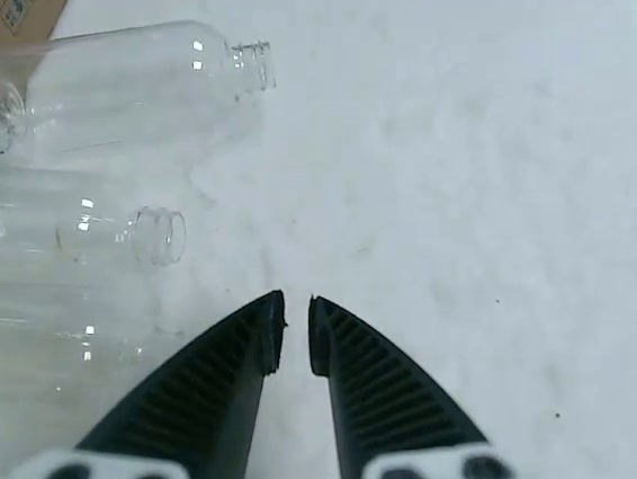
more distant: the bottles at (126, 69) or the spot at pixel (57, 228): the bottles at (126, 69)
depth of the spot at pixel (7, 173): 210 mm
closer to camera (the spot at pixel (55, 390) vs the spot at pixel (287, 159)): the spot at pixel (55, 390)
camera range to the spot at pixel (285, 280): 184 mm
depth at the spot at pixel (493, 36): 237 mm
